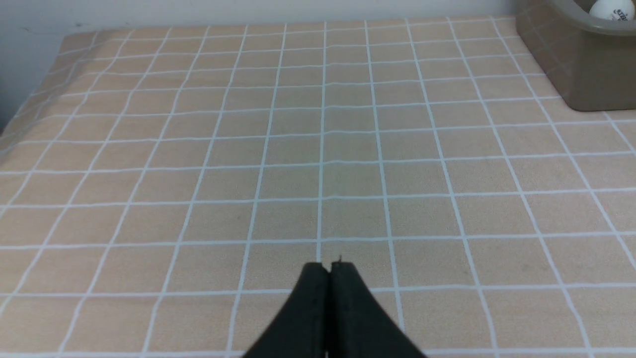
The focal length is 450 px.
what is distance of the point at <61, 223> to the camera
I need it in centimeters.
31.3
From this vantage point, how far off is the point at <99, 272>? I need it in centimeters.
28.0
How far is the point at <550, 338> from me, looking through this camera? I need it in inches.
9.4
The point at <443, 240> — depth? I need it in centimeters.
28.8
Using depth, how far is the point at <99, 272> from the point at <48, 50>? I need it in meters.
0.419
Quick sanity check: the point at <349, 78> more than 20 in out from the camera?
no
